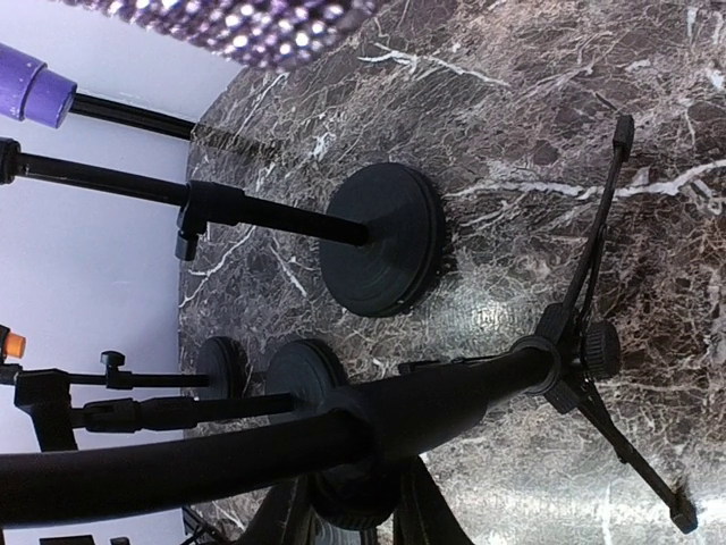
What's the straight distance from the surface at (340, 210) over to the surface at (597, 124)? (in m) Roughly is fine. Roughly 0.19 m
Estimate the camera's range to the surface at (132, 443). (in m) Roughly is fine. Roughly 0.55 m
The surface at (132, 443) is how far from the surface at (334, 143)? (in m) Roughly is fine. Roughly 0.58 m
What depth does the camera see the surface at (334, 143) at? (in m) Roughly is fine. Roughly 0.34 m
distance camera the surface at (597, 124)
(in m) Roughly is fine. Roughly 0.18 m
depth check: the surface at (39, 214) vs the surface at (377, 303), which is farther The surface at (39, 214)
